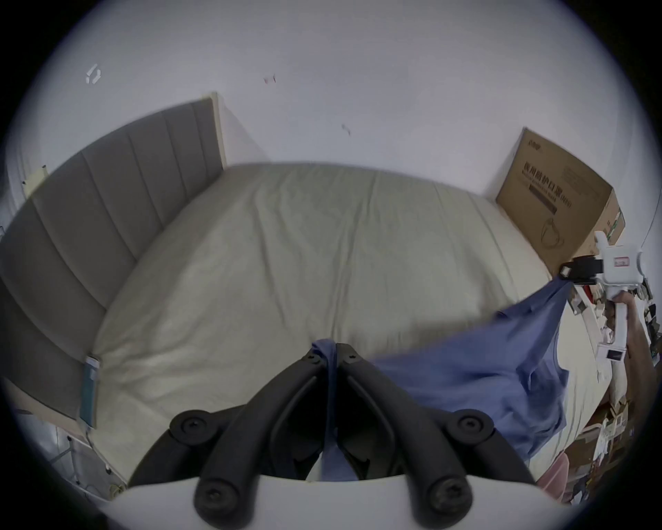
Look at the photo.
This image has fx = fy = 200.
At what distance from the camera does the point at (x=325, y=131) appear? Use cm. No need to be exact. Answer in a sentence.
The distance between the lens and the point at (x=325, y=131) is 72 cm.
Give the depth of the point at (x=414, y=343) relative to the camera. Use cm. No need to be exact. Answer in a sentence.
From the viewpoint of this photo, the point at (x=414, y=343) is 30 cm away.
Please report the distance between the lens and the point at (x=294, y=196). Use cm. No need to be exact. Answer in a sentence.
The estimated depth of the point at (x=294, y=196) from the camera is 59 cm.
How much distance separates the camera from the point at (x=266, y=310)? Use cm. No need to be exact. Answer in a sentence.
The point at (x=266, y=310) is at a depth of 32 cm.
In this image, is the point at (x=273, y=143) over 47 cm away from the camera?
yep
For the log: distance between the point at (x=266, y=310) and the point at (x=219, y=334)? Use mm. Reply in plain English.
Straight-line distance, the point at (x=266, y=310) to the point at (x=219, y=334): 94 mm.
